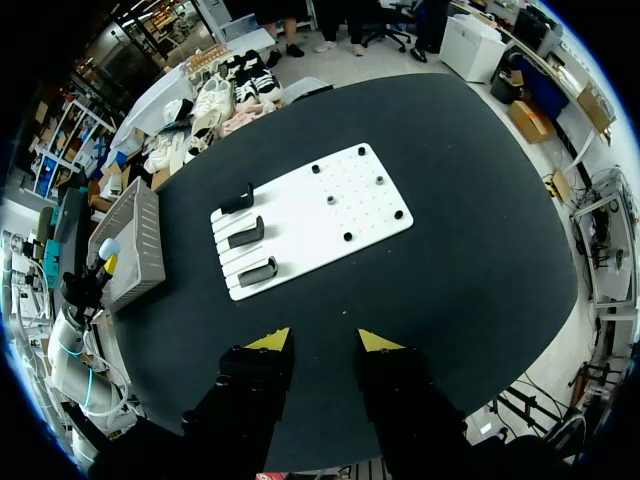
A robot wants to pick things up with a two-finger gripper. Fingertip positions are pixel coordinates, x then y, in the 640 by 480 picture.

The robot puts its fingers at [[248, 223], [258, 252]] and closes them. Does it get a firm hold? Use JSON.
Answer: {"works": true}

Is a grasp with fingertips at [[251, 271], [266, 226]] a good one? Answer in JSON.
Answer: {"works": false, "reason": "finger_hits_object"}

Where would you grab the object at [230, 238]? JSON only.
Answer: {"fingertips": [[248, 226], [256, 250]]}

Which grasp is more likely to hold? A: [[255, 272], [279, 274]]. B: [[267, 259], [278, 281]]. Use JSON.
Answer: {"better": "B", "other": "finger_hits_object"}

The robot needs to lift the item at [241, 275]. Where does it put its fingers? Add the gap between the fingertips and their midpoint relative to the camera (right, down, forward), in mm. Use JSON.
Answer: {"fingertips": [[258, 261], [268, 288]], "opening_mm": 41, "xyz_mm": [-88, 34, 294]}

